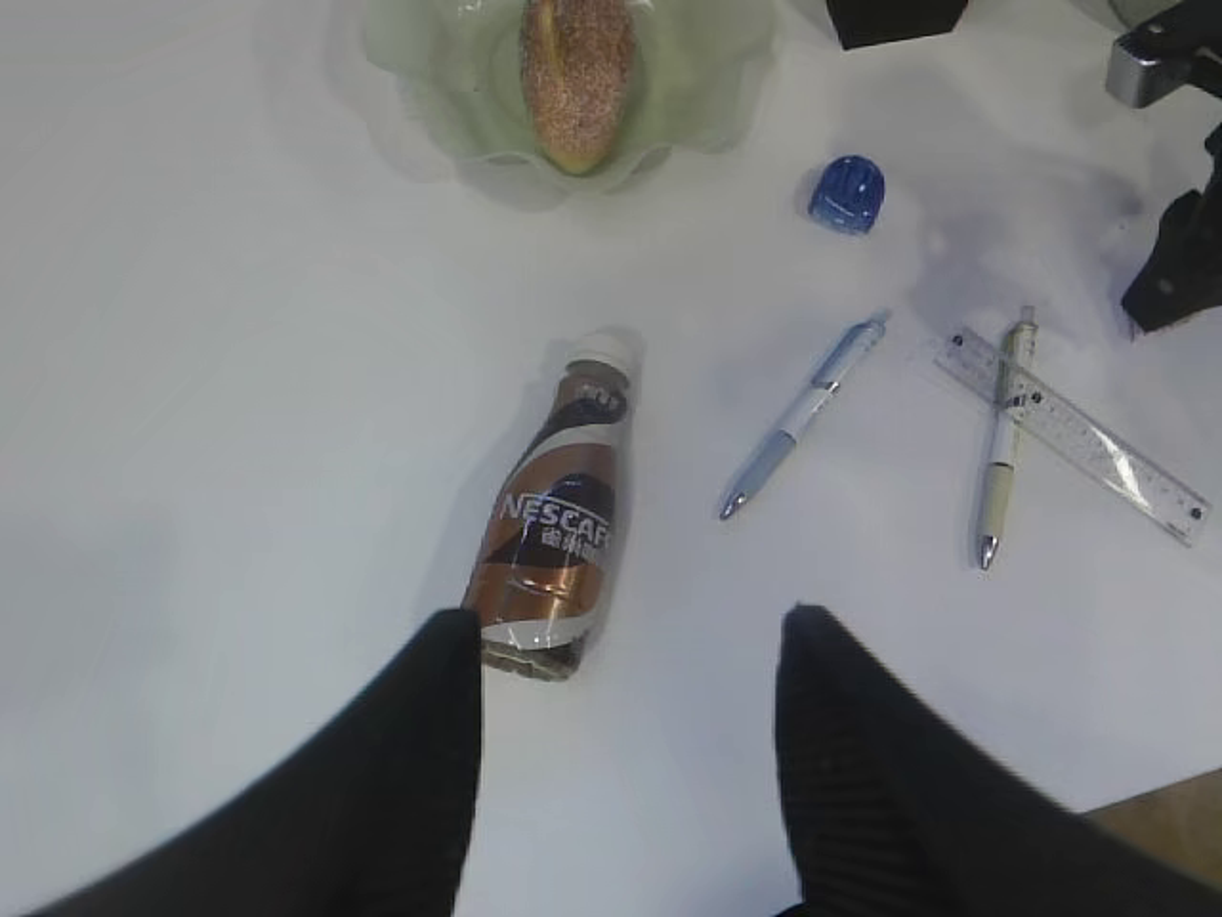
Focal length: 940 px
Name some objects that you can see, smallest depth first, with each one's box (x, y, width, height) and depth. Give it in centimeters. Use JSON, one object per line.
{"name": "brown coffee bottle", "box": [464, 332, 170, 348], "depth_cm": 39.9}
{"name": "light blue pen", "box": [720, 313, 168, 207], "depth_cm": 47.7}
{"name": "brown oblong fruit", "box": [521, 0, 115, 174], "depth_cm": 48.1}
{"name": "beige pen", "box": [978, 306, 61, 265], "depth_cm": 50.0}
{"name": "clear plastic ruler", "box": [936, 329, 276, 215], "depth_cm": 50.0}
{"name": "blue bottle cap", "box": [808, 157, 78, 78], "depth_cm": 51.5}
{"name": "green glass bowl", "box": [365, 0, 410, 191], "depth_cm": 54.1}

